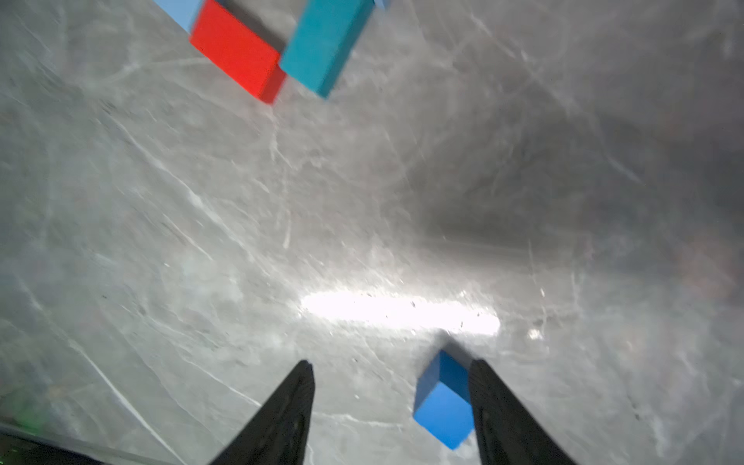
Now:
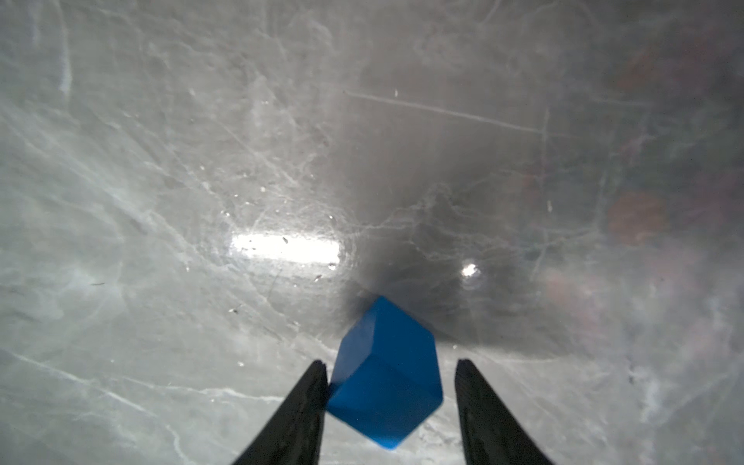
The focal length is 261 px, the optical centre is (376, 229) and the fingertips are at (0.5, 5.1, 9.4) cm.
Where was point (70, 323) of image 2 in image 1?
[263, 367]
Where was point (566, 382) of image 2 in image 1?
[584, 417]
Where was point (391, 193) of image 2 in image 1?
[446, 288]
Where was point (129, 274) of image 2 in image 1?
[300, 338]
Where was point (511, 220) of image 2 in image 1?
[520, 301]
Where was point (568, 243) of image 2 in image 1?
[560, 314]
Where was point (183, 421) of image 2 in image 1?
[317, 439]
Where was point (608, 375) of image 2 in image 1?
[617, 412]
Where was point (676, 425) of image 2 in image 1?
[691, 459]
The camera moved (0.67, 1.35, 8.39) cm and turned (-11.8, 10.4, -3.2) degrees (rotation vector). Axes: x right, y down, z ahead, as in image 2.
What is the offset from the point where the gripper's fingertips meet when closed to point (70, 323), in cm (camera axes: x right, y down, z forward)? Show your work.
Same point in image 1: (263, 367)
Lens distortion: small
Corrected for the turn = (263, 367) rotated by (11.8, -10.4, 3.2) degrees = (207, 306)
Parallax in x = 207 − 70 = 137 px
Pixels from centre = 207 − 376 = -169 px
Depth = (focal length × move right − pixels from centre × move ahead) ÷ parallax = (261 × 0.67 − (-169) × 8.39) ÷ 137 = (174.87 − (-1417.91)) ÷ 137 = 1592.78 ÷ 137 = 11.6 cm
Right of the camera ≈ -13.7 cm
Down from the camera ≈ 4.0 cm
From the fingertips = (right, down, depth) − fingertips = (-13.7, 4.0, 11.6) − (0.5, 5.1, 9.4) = (-14.2, -1.1, 2.2) cm
Would the fingertips close on that exact spot? no
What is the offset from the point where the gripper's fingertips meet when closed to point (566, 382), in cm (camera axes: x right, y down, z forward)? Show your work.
Same point in image 1: (584, 417)
Lens distortion: small
Corrected for the turn = (584, 417) rotated by (11.8, -10.4, 3.2) degrees = (492, 338)
Parallax in x = 492 − 566 = -74 px
Pixels from centre = 492 − 376 = 116 px
Depth = (focal length × move right − pixels from centre × move ahead) ÷ parallax = (261 × 0.67 − 116 × 8.39) ÷ (-74) = (174.87 − 973.24) ÷ (-74) = -798.37 ÷ (-74) = 10.8 cm
Right of the camera ≈ 7.9 cm
Down from the camera ≈ 6.0 cm
From the fingertips = (right, down, depth) − fingertips = (7.9, 6.0, 10.8) − (0.5, 5.1, 9.4) = (7.4, 0.9, 1.4) cm
Would the fingertips close on that exact spot? no
